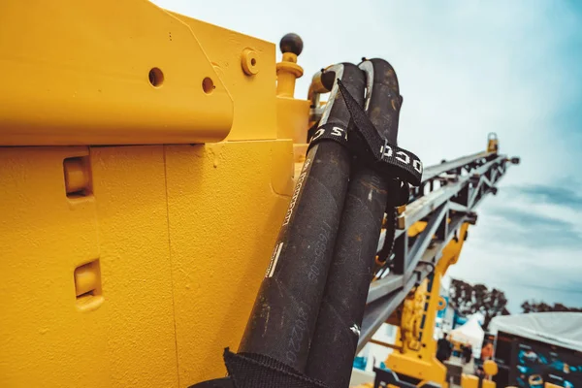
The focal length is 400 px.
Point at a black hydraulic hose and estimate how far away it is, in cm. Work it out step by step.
Location: (306, 241)
Edges: (274, 357), (352, 66)
Span in the image = sqrt((352 - 274)^2 + (357 - 66)^2) = 301 px
Actual span ≈ 39.5 cm
Depth = focal length * actual span / span in the image = 400 * 39.5 / 301 = 52.5 cm
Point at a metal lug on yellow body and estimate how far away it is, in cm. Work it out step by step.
Location: (288, 65)
Edges: (284, 96), (293, 34)
Span in the image = sqrt((293 - 284)^2 + (96 - 34)^2) = 63 px
Actual span ≈ 15.4 cm
Depth = focal length * actual span / span in the image = 400 * 15.4 / 63 = 97.8 cm
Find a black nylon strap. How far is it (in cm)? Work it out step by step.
Location: (371, 144)
Edges: (325, 123), (420, 179)
Span in the image = sqrt((420 - 325)^2 + (179 - 123)^2) = 110 px
Actual span ≈ 16.4 cm
Depth = focal length * actual span / span in the image = 400 * 16.4 / 110 = 59.6 cm
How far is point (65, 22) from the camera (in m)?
0.36
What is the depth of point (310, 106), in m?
1.00
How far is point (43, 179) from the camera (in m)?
0.39
